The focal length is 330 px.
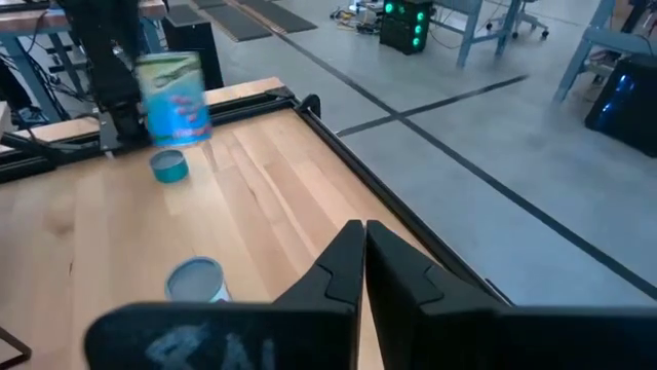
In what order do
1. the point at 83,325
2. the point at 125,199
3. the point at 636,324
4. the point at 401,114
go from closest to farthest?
1. the point at 636,324
2. the point at 83,325
3. the point at 125,199
4. the point at 401,114

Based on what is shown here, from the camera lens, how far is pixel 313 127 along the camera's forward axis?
771 millimetres

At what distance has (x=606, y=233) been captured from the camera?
66.80 inches

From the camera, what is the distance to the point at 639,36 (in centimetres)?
225.1

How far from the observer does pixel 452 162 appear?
213.1 cm

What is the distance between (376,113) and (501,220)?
1.253 metres

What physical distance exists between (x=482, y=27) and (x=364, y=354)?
3.956m

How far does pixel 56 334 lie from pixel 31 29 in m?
1.696

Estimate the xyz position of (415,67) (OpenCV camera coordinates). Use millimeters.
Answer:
(879, -1150, 3300)

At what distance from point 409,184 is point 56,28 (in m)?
1.936

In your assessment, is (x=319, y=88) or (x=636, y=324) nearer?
(x=636, y=324)

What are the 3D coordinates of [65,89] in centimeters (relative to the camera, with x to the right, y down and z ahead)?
(-199.1, -69.6, 246.7)

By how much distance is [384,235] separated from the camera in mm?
92

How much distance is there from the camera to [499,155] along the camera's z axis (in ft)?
7.223

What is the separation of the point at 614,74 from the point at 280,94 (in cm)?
258.2

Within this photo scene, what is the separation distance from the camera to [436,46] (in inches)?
147.51

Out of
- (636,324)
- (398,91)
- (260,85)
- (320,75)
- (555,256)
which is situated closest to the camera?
(636,324)

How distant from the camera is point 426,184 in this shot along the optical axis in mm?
1959

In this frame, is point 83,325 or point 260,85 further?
point 260,85

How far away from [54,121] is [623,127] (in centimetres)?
361.5

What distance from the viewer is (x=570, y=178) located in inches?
80.29

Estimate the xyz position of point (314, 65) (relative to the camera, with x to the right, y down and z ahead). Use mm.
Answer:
(-132, -1174, 3314)

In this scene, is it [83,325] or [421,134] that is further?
[421,134]
